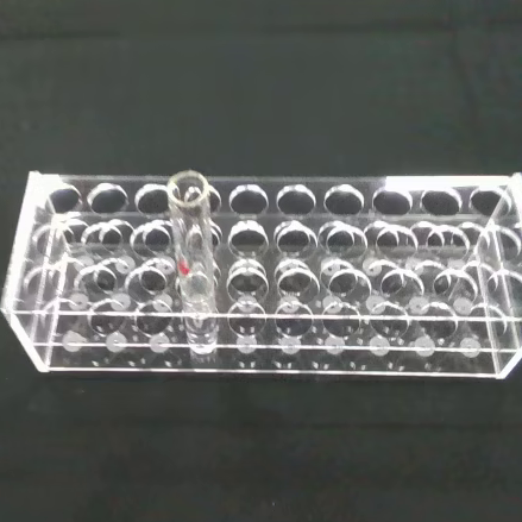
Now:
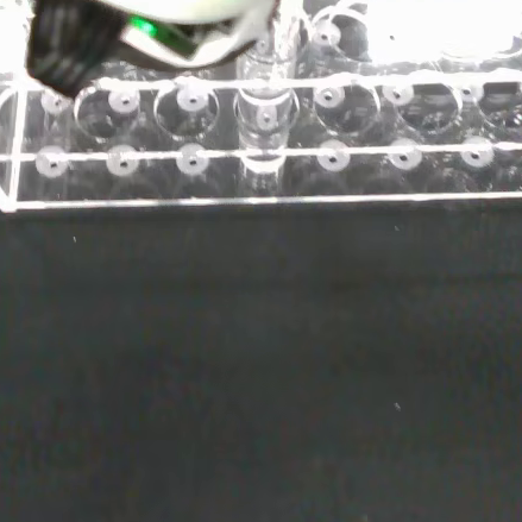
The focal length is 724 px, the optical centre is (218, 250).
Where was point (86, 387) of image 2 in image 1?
[84, 487]
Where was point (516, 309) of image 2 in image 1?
[354, 447]
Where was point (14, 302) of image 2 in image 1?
[44, 432]
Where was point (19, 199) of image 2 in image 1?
[51, 365]
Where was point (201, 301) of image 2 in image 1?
[159, 435]
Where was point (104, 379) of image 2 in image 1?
[95, 483]
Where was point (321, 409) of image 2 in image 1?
[228, 506]
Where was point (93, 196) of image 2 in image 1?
[97, 365]
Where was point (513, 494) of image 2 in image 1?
out of view
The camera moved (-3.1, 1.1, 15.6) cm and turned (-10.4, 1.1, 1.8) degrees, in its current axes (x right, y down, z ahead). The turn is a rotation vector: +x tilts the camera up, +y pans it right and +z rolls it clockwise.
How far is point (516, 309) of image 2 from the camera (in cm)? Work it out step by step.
Match in image 1: (354, 447)
Lens distortion: small
Without the rotation = (354, 447) rotated by (10.4, -1.1, -1.8) degrees = (340, 307)
Shift in x = 340 - 516 = -176 px
Pixels from centre = 340 - 218 = 122 px
Depth = (focal length * move right - pixels from centre * move ahead) / shift = (724 * (-3.1) - 122 * 15.6) / (-176) = (-2244.4 - 1903.2) / (-176) = -4147.6 / (-176) = 23.6 cm
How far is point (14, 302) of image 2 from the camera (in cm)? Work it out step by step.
Match in image 1: (44, 432)
Lens distortion: small
Without the rotation = (44, 432) rotated by (10.4, -1.1, -1.8) degrees = (38, 303)
Shift in x = 38 - 14 = 24 px
Pixels from centre = 38 - 218 = -180 px
Depth = (focal length * move right - pixels from centre * move ahead) / shift = (724 * (-3.1) - (-180) * 15.6) / 24 = (-2244.4 - (-2808)) / 24 = 563.6 / 24 = 23.5 cm
